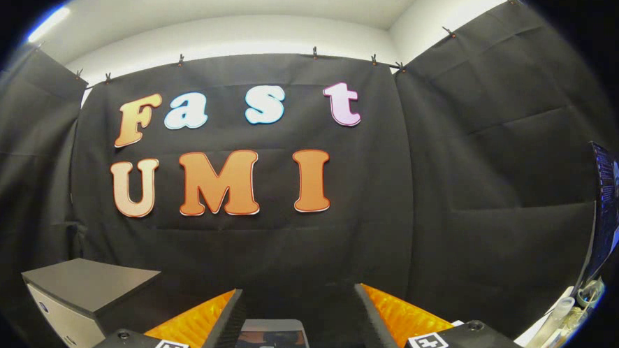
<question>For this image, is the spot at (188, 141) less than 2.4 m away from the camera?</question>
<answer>yes</answer>
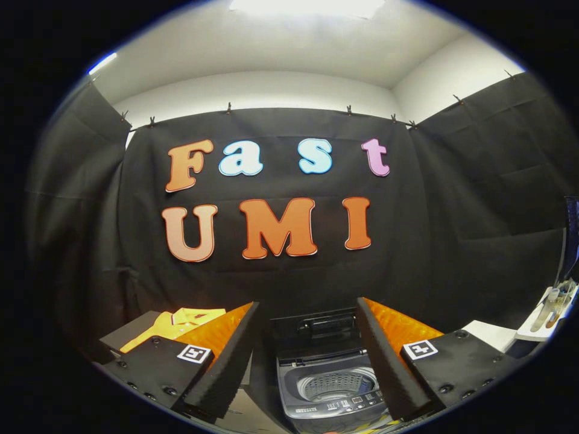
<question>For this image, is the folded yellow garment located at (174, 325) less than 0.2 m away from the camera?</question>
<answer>no</answer>
